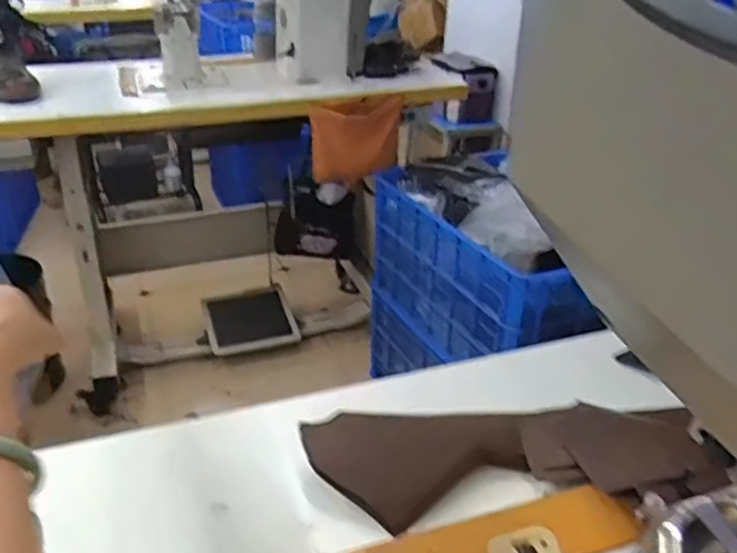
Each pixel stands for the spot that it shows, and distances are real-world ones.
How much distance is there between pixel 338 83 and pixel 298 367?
74.8 centimetres

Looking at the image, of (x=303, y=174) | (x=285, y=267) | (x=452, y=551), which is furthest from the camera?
(x=285, y=267)

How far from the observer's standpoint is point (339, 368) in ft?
5.760

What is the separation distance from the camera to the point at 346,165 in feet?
5.007

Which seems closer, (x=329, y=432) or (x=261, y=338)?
(x=329, y=432)

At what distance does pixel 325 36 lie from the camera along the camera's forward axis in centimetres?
151.8

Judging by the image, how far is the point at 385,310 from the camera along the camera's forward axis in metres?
1.640

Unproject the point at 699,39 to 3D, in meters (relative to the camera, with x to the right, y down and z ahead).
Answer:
(0.065, -0.047, 0.135)

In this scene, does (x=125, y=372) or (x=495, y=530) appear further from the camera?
(x=125, y=372)

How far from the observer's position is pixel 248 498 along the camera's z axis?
0.498m

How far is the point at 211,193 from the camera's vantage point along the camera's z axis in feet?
9.020

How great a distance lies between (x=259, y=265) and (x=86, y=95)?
68.3cm

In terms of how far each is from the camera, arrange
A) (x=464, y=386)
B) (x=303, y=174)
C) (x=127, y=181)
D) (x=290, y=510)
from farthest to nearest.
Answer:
(x=127, y=181)
(x=303, y=174)
(x=464, y=386)
(x=290, y=510)

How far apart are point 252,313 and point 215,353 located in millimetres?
177

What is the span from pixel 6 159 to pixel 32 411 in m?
0.706

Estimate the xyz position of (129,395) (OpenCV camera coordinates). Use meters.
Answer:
(-0.607, 0.302, 1.644)

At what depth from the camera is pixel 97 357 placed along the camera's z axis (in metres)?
1.567

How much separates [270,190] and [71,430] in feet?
2.709

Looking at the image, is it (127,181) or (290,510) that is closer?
(290,510)

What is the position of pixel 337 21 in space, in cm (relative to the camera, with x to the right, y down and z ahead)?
(-7.4, -59.5, 154.1)

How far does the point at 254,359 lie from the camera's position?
5.953 feet

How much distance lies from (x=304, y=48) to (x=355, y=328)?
78.3cm

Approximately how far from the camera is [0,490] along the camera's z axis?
0.263m
